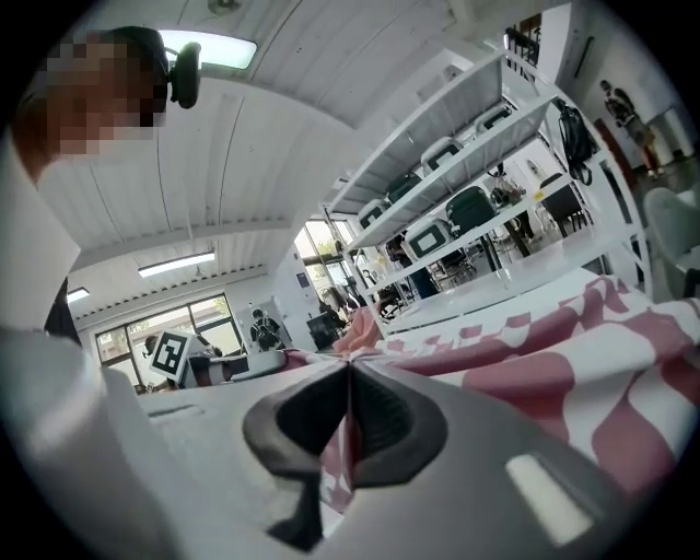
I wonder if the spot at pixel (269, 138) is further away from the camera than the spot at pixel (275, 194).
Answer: Nope
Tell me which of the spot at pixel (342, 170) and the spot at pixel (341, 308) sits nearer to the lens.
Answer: The spot at pixel (342, 170)
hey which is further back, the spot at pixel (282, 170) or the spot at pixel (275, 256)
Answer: The spot at pixel (275, 256)
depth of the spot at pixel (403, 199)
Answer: Approximately 102 cm
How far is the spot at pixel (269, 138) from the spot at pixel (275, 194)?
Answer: Approximately 93 cm
